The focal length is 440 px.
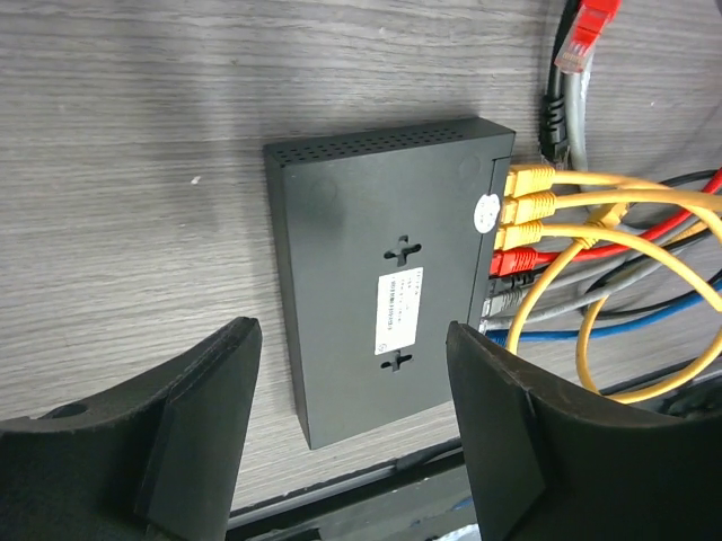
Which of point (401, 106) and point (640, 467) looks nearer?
point (640, 467)

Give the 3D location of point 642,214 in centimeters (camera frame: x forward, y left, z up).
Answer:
(28.7, -18.4, 3.8)

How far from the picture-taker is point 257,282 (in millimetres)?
196

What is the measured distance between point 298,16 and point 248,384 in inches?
4.80

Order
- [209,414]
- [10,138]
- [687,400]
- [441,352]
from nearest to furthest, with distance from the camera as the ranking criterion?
[209,414], [10,138], [441,352], [687,400]

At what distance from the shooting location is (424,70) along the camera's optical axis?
0.580 ft

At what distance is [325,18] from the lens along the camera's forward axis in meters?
0.152

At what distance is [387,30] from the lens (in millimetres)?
163

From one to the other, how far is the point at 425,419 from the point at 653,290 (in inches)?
8.29

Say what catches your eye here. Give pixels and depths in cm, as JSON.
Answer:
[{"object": "black switch", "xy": [384, 271], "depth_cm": 18.9}, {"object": "loose red plug", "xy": [587, 27], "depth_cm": 17.0}]

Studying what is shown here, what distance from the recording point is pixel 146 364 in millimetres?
194

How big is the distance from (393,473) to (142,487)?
31.1cm

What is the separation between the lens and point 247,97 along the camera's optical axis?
155 mm

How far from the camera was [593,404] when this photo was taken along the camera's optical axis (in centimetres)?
7.7

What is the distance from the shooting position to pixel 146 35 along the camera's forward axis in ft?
0.438

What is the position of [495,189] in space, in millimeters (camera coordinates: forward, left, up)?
(191, -58, 36)

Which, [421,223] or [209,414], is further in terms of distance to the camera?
[421,223]

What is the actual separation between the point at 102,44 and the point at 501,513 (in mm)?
165
